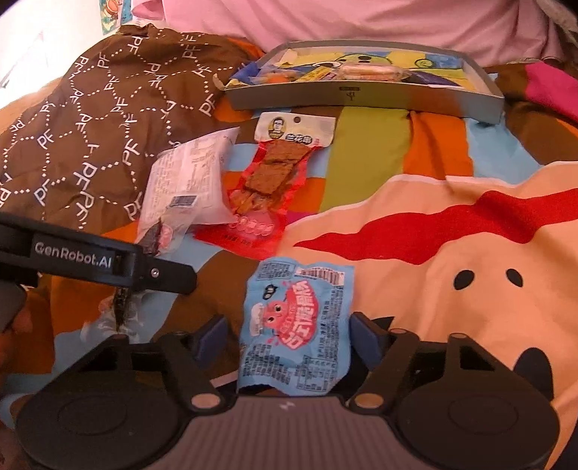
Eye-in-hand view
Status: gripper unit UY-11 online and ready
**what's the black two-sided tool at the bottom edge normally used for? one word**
Grasping

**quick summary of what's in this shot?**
A black gripper is over a small blue packet on colorful patterned fabric, with other packets and a grey tray of items behind it.

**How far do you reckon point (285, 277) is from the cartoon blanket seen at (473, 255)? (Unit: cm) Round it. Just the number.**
12

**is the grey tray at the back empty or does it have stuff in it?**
It has several items in it.

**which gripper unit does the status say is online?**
The gripper unit online is UY-11.

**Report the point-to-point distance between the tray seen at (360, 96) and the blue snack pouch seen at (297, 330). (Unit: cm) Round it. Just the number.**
27

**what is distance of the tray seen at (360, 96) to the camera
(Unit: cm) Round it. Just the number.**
28

